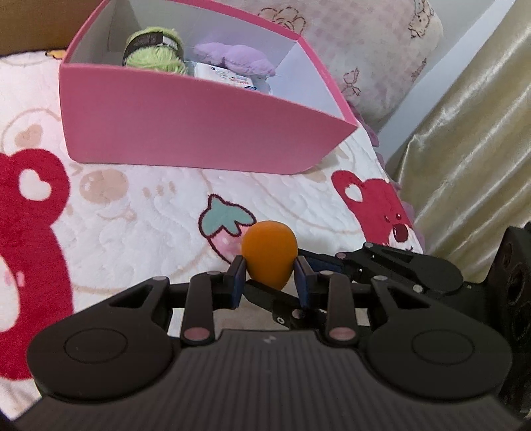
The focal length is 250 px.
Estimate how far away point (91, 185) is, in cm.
18.0
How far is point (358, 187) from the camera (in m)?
0.38
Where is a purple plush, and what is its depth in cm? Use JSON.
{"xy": [236, 60], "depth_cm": 27.6}
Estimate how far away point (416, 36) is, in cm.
38.7
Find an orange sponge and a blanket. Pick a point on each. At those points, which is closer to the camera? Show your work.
Orange sponge: at (269, 257), depth ≈ 14.9 cm
Blanket: at (139, 212), depth ≈ 19.6 cm
Depths: 14.9 < 19.6
Closer to the camera: orange sponge
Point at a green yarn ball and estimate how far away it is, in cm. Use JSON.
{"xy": [154, 50], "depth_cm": 18.7}
